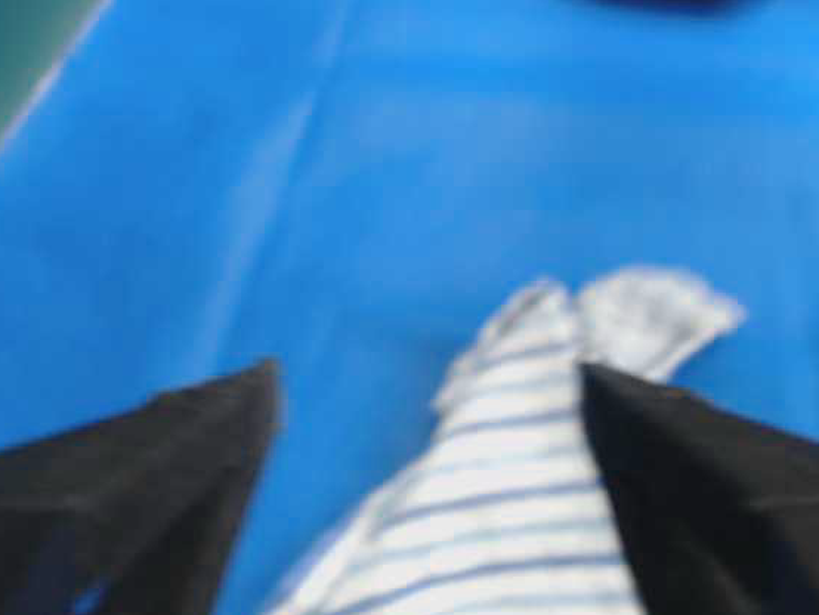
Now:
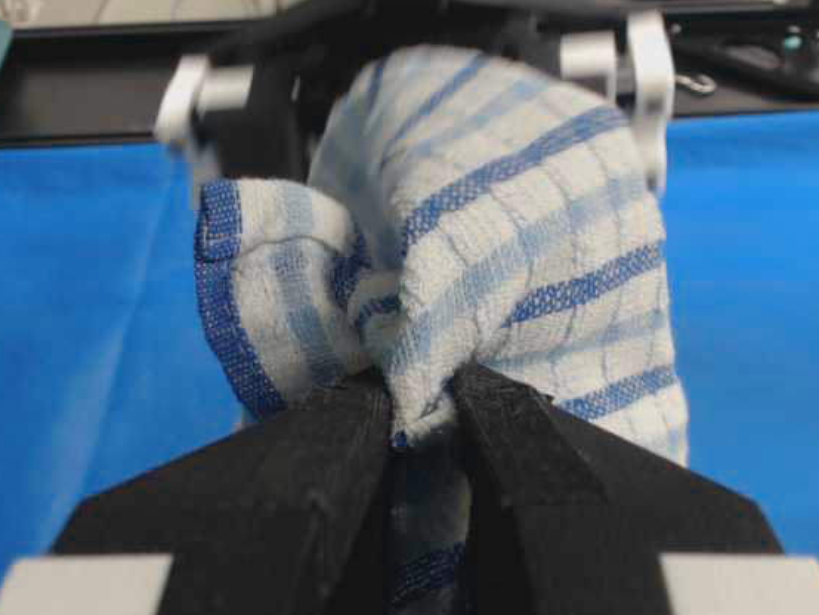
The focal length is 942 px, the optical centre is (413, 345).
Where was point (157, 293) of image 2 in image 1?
[353, 80]
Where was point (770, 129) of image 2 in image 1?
out of view
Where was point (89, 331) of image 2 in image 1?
[282, 108]
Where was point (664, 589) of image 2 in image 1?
on the gripper
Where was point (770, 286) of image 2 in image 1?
out of view
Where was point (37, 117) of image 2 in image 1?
out of view
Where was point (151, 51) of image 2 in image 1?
out of view
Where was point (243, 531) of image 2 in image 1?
on the gripper
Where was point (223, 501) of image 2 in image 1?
on the gripper
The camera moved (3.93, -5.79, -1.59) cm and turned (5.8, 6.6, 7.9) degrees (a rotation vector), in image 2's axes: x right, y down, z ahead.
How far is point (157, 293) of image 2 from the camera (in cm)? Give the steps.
Match in image 1: (353, 80)
Lens distortion: small
Without the rotation = (353, 80) rotated by (-5.8, -6.6, -7.9) degrees = (216, 195)
Parallax in y = 195 − 293 = -98 px
Pixels from centre = 195 − 345 = -150 px
Depth = (focal length × move down − pixels from centre × move ahead) ÷ parallax = (942 × (-5.79) − (-150) × (-1.59)) ÷ (-98) = (-5454.18 − 238.5) ÷ (-98) = -5692.68 ÷ (-98) = 58.1 cm
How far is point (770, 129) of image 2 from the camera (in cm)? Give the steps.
Match in image 1: out of view, so can't triangulate
Depth ≈ 64.6 cm
